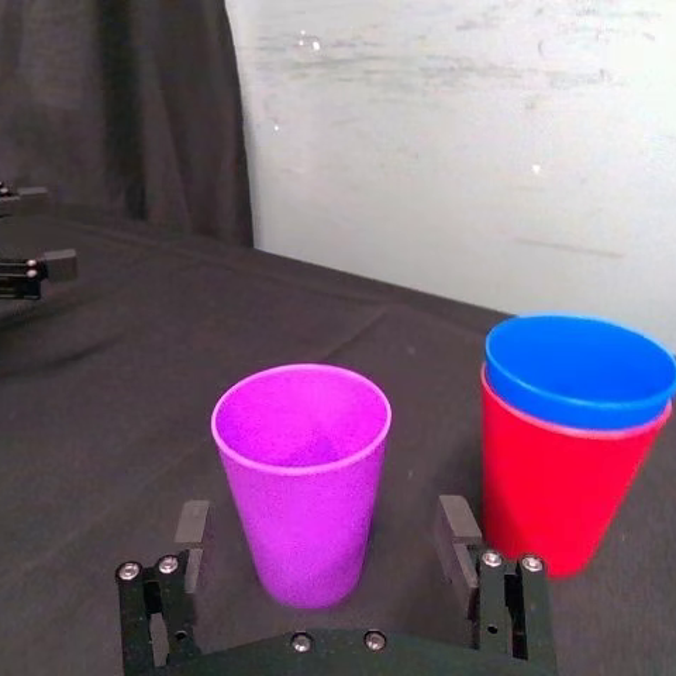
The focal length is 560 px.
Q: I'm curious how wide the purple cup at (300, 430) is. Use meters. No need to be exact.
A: Approx. 0.05 meters
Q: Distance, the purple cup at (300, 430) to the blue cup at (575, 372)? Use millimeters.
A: Approx. 118 millimeters
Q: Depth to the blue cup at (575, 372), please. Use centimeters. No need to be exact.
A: Approx. 23 centimeters
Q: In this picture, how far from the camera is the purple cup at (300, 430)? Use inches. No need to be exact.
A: Approx. 9 inches
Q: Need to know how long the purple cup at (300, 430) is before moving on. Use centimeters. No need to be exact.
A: Approx. 9 centimeters
